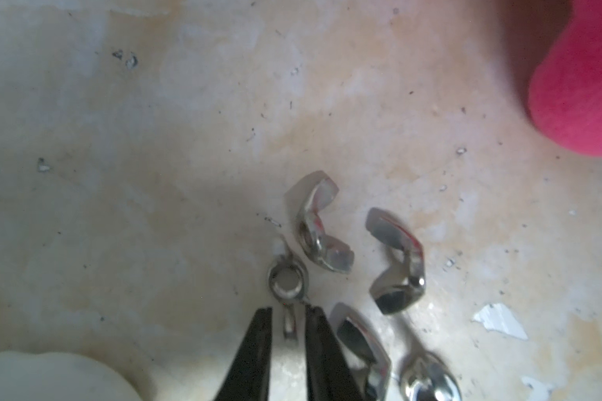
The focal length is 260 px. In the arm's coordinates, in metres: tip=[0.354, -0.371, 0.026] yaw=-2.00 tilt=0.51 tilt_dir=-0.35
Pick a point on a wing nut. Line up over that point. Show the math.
Wing nut: pixel (287, 285)
Where the gripper would land: (297, 311)
Error right in the picture ≈ -0.003 m
Error up in the picture ≈ 0.010 m
Picture right, in the arm's axes = (cos(yaw), sin(yaw)) = (cos(-2.00), sin(-2.00)) = (-0.416, -0.909)
Picture up, in the arm's axes = (-sin(yaw), cos(yaw)) = (0.909, -0.416)
Move = error right * picture right + error up * picture up = -0.003 * (-0.416, -0.909) + 0.010 * (0.909, -0.416) = (0.010, -0.001) m
Target = tip + move = (0.354, -0.371) + (0.010, -0.001) = (0.364, -0.372) m
Distance to move = sqrt(0.010^2 + (-0.001)^2) = 0.010 m
Lined up before the move (within 0.02 m)? 0.010 < 0.02, so yes
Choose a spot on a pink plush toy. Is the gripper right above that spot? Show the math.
Pink plush toy: pixel (600, 58)
Where the gripper would land: (297, 311)
Error right in the picture ≈ 0.076 m
Error up in the picture ≈ 0.074 m
Picture right, in the arm's axes = (cos(yaw), sin(yaw)) = (cos(-2.00), sin(-2.00)) = (-0.416, -0.909)
Picture up, in the arm's axes = (-sin(yaw), cos(yaw)) = (0.909, -0.416)
Move = error right * picture right + error up * picture up = 0.076 * (-0.416, -0.909) + 0.074 * (0.909, -0.416) = (0.036, -0.100) m
Target = tip + move = (0.354, -0.371) + (0.036, -0.100) = (0.390, -0.471) m
Distance to move = sqrt(0.036^2 + (-0.100)^2) = 0.106 m
Lined up (within 0.02 m)? 0.106 >= 0.02, so no
